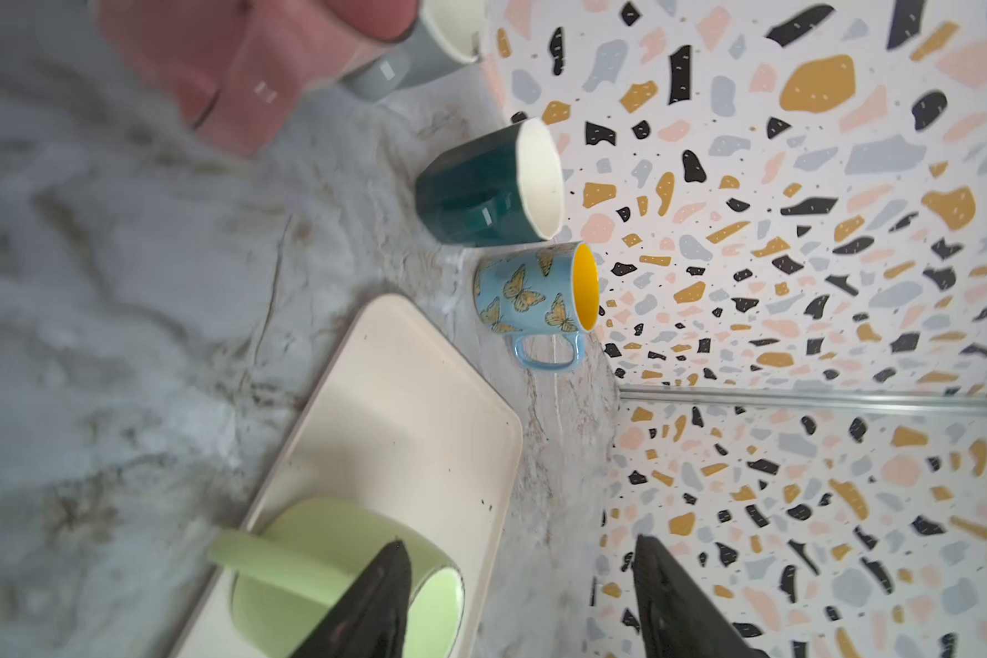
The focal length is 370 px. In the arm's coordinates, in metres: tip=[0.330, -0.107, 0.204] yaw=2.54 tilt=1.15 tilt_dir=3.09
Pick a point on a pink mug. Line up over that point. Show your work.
Pink mug: at (234, 56)
Spot straight below the gripper: (170, 469)
Gap right in the image ≈ -0.024 m (measured parallel to the ground, though from here the point appears right of the landing spot)
Gap up in the image ≈ 0.139 m
Image right, in the arm's axes = (cos(yaw), sin(yaw)) = (cos(2.54), sin(2.54)) = (-0.824, 0.566)
Image up, in the arm's axes = (-sin(yaw), cos(yaw)) = (-0.566, -0.824)
Move = gap right * image right + gap up * image up = -0.024 * (-0.824, 0.566) + 0.139 * (-0.566, -0.824) = (-0.059, -0.128) m
Goal = tip + move = (0.330, -0.107) + (-0.059, -0.128) = (0.271, -0.235) m
Length of the move = sqrt((-0.059)^2 + (-0.128)^2) = 0.141 m
Lined up before the move (within 0.02 m)? 0.141 >= 0.02, so no
